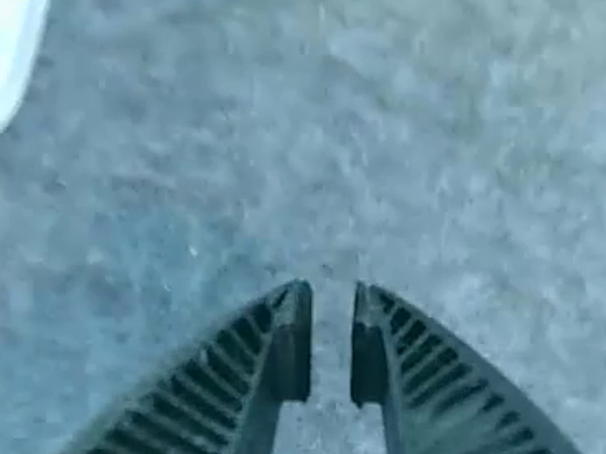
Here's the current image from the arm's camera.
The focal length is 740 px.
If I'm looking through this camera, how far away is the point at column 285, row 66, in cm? 21.9 centimeters.
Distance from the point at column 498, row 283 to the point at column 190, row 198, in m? 0.085 meters.
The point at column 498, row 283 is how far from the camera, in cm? 19.0 centimeters.
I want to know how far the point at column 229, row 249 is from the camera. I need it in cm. 20.0 centimeters.
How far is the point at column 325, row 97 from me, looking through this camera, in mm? 214 millimeters.
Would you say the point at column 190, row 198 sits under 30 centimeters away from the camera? Yes.
